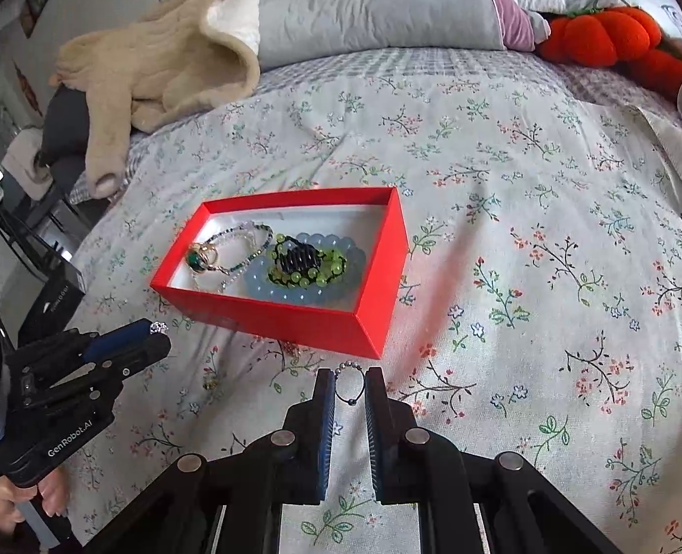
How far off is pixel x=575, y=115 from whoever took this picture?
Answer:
roughly 27.2 cm
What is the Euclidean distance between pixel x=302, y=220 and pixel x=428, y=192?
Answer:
roughly 11.6 cm
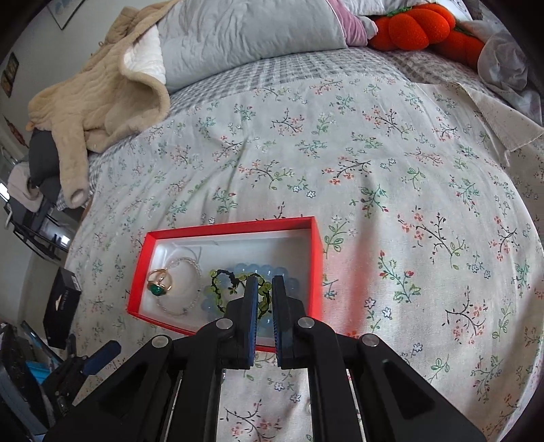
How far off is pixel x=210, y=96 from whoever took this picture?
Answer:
roughly 38.9 cm
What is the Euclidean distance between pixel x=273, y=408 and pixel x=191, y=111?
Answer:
roughly 50.2 cm
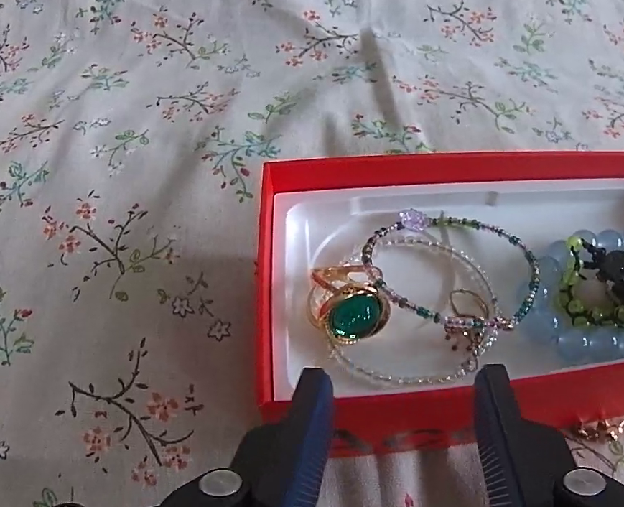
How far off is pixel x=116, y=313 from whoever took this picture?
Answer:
roughly 21.4 cm
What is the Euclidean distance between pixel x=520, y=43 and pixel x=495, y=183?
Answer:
roughly 23.3 cm
